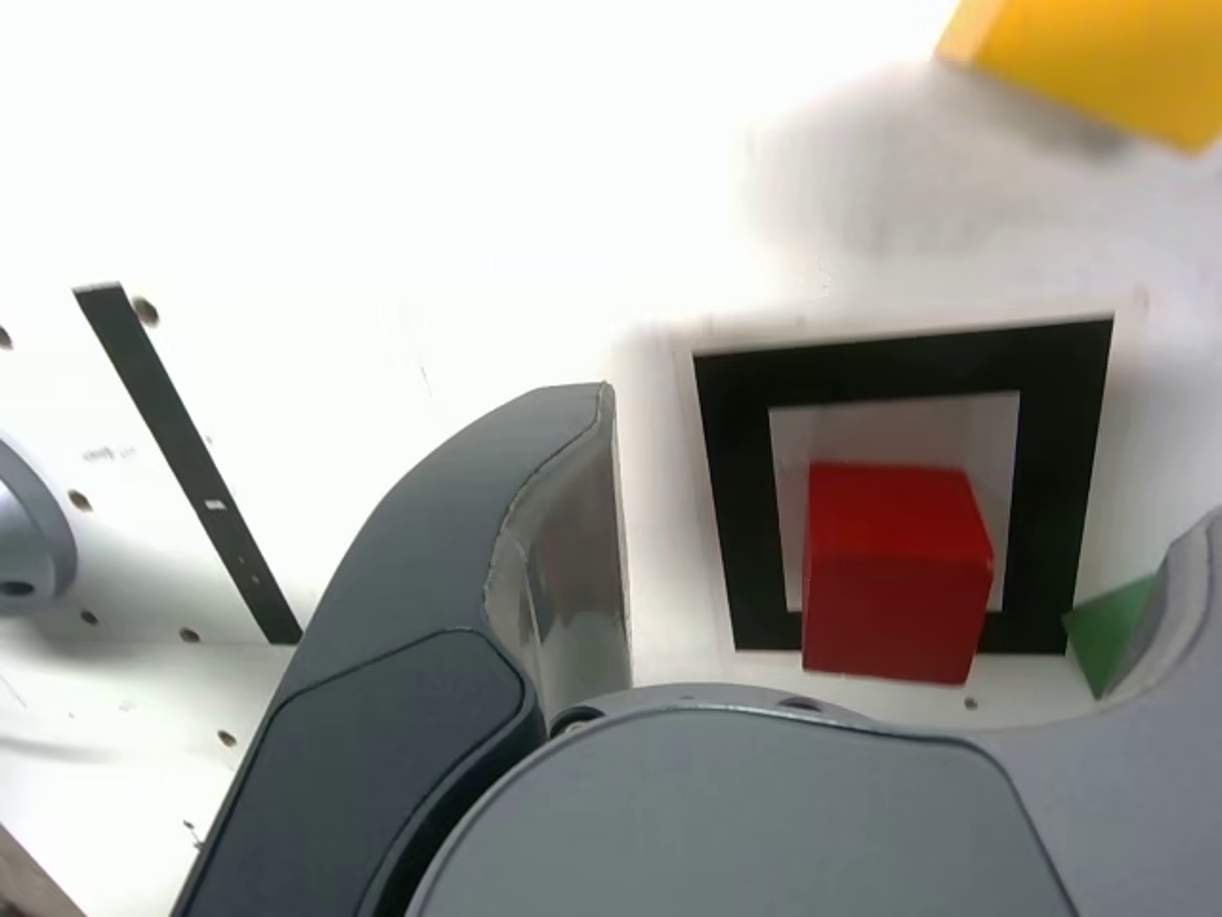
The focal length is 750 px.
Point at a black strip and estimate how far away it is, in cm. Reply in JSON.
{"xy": [104, 304], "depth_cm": 23.3}
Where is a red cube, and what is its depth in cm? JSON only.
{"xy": [898, 564], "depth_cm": 16.9}
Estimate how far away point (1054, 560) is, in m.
0.205
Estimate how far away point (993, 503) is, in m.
0.200
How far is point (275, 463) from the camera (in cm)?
25.1
